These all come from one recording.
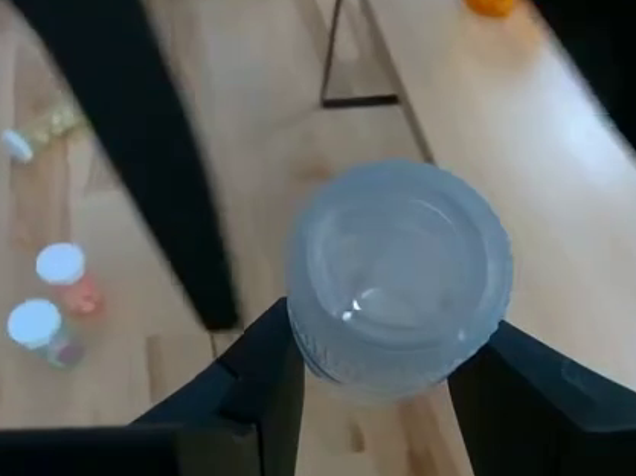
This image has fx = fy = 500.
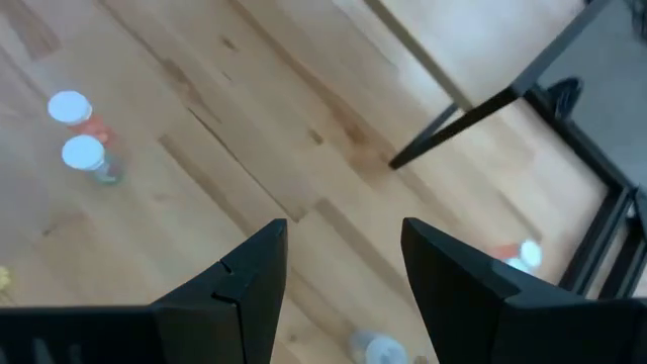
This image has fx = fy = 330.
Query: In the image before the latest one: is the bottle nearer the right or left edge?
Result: Left.
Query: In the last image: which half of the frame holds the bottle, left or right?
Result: Left.
